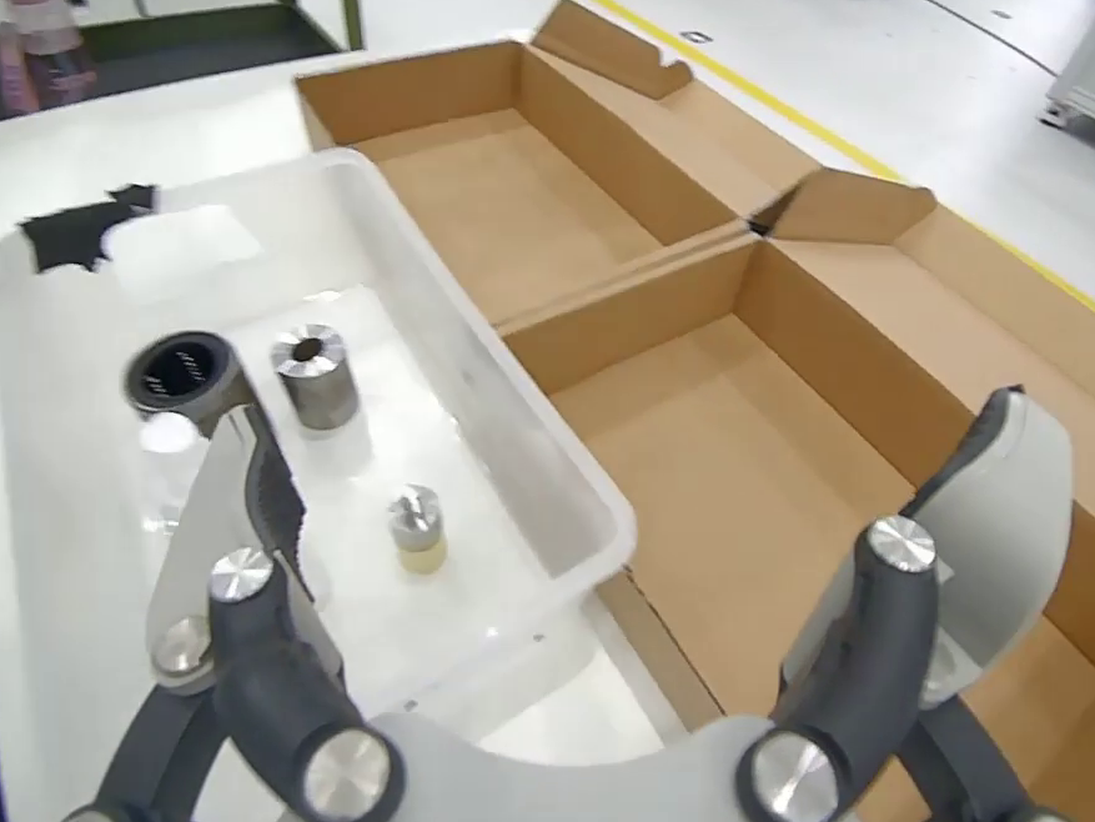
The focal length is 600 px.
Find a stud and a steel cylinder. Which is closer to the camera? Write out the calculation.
Stud: at (415, 529), depth ≈ 27.7 cm
Steel cylinder: at (315, 375), depth ≈ 31.8 cm
Compare the depths: 27.7 < 31.8
Closer: stud
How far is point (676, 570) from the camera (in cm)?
32.1
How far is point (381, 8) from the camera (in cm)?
222.8
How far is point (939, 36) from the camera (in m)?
3.117
